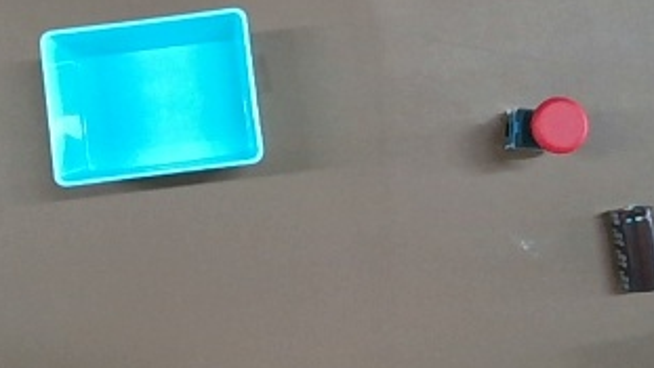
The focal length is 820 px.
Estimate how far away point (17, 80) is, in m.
0.632
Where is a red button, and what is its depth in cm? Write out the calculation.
Position in the image: (558, 120)
Edge pixels: (530, 125), (587, 125)
Size in pixels = 587 − 530 = 57 px
Physical size ≈ 3.9 cm
Distance = focal length × physical size ÷ size in pixels = 820 × 3.9 ÷ 57 = 56.1 cm
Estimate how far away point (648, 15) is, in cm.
63.3
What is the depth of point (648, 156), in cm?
62.5
